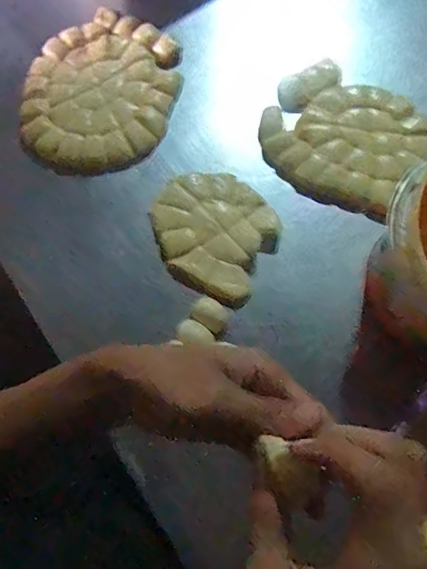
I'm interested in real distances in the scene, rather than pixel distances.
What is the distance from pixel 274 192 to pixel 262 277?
0.395 feet

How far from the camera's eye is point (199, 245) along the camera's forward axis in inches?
22.69

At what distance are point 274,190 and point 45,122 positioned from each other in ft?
1.056

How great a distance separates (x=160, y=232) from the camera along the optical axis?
58.7 centimetres

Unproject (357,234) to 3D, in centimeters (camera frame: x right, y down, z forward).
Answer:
(18.7, -6.5, 60.2)

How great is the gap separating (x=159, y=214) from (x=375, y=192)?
0.283 metres

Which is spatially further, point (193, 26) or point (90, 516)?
point (193, 26)

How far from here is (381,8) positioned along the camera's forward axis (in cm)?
70.7

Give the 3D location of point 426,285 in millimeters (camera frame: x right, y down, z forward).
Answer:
(188, 1, 413)

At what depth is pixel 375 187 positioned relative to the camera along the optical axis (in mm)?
608

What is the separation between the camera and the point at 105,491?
40.3 cm

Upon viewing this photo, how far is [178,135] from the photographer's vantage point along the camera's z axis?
0.642 m

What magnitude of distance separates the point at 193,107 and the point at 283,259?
257mm

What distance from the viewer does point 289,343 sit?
0.564m

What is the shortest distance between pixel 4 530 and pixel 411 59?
0.786 metres

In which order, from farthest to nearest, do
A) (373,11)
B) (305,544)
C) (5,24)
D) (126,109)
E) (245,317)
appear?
(5,24)
(373,11)
(126,109)
(245,317)
(305,544)

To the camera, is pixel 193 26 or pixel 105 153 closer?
pixel 105 153

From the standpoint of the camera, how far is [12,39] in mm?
1006

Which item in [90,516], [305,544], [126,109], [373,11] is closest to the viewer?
[305,544]

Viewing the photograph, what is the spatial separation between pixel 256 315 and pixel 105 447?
0.805ft

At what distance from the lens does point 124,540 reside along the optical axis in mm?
386

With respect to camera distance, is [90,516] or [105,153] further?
[105,153]

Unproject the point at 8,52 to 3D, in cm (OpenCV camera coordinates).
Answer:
(-45.6, -51.7, 101.2)
